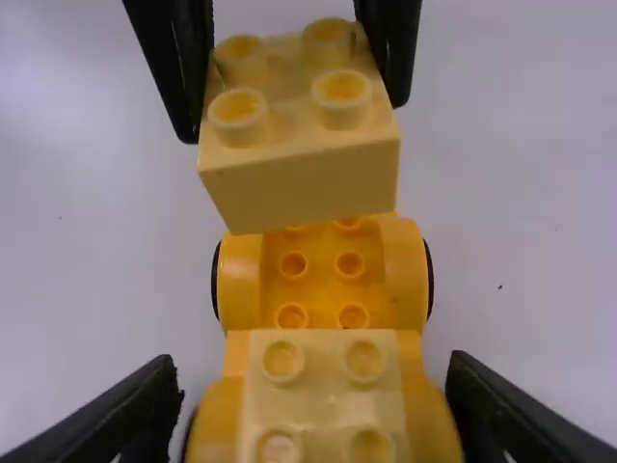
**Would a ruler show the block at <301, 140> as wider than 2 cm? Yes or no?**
Yes.

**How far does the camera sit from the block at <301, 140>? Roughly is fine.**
0.06 m.

